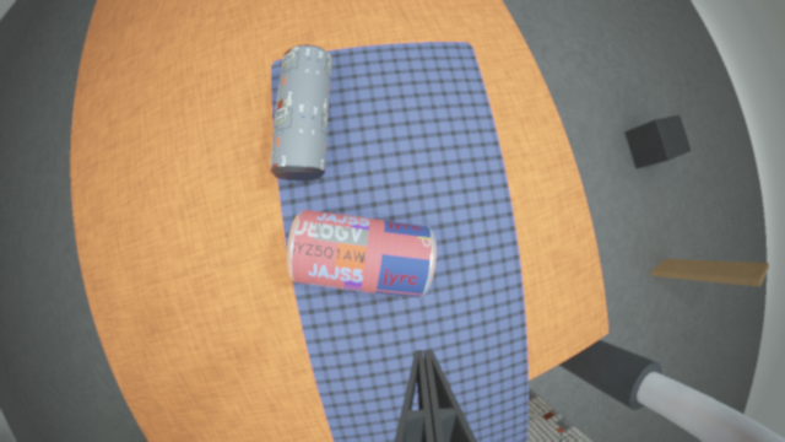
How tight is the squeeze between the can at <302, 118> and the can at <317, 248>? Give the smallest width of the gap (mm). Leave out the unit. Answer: 32
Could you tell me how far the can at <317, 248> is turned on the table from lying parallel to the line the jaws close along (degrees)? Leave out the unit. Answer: 7
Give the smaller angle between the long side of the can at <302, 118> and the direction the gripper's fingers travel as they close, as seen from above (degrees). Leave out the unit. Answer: 90
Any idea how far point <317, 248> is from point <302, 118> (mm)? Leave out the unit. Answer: 117
